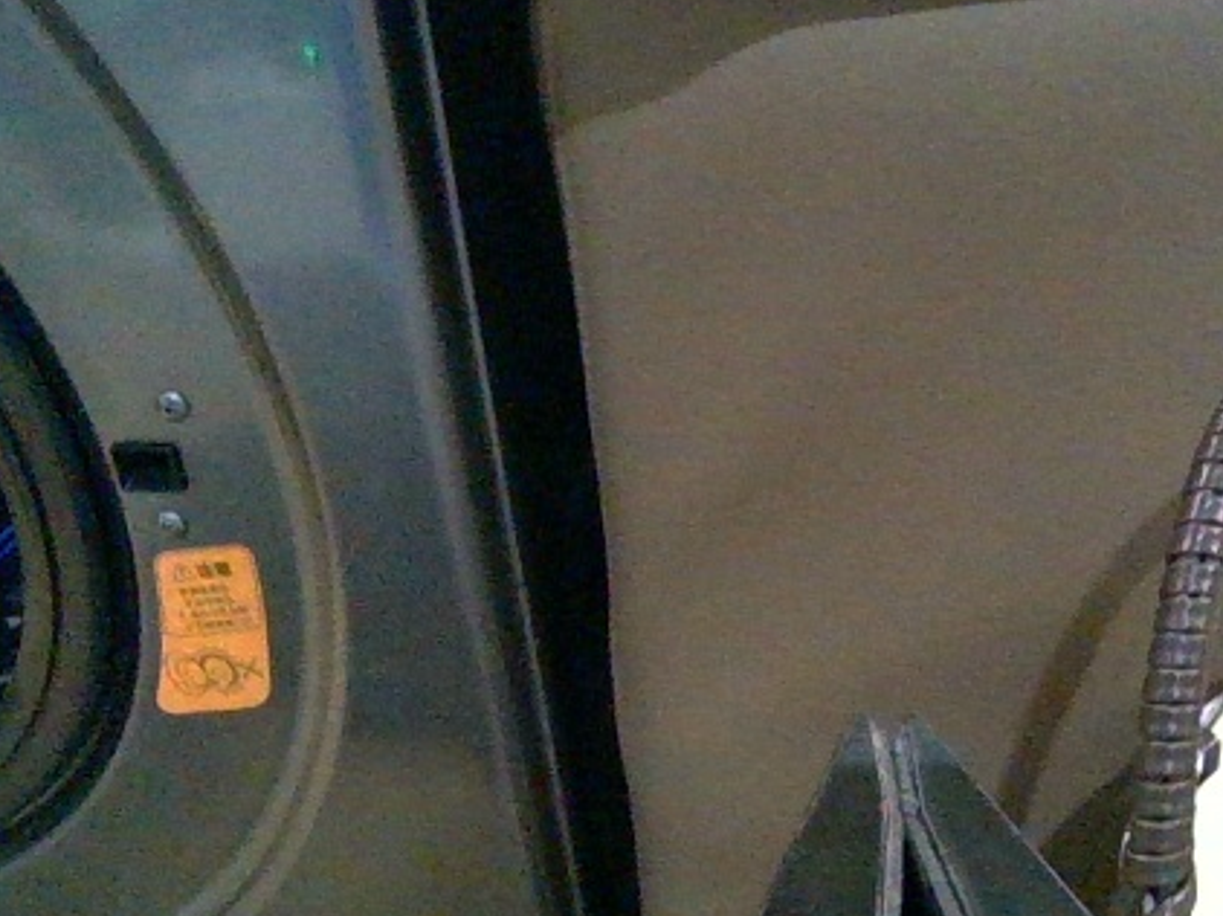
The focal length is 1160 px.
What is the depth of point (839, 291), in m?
0.294
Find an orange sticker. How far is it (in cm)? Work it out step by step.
Location: (218, 650)
Endpoints: (163, 629), (265, 629)
Size in the image = 265 - 163 = 102 px
Real size ≈ 3.1 cm
Depth = focal length * real size / size in the image = 1160 * 3.1 / 102 = 35.3 cm
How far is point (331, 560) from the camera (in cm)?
32.2
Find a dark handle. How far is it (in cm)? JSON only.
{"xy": [1157, 839], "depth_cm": 20.2}
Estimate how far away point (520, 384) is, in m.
0.326
